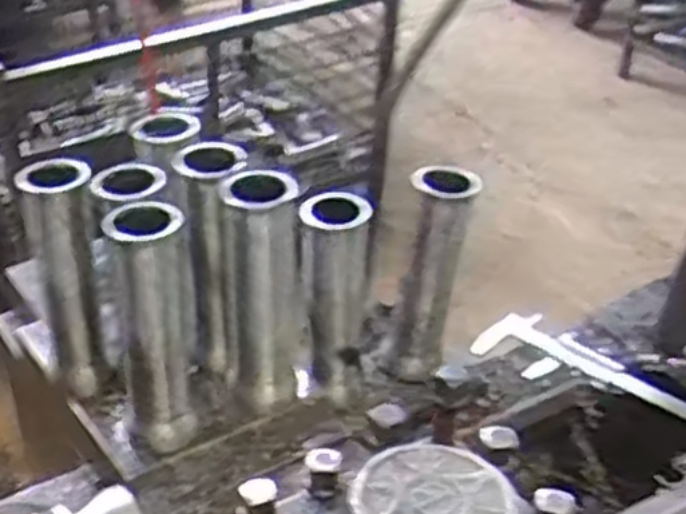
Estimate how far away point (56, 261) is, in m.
0.76
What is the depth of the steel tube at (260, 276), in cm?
76.3
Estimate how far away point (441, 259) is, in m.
0.83
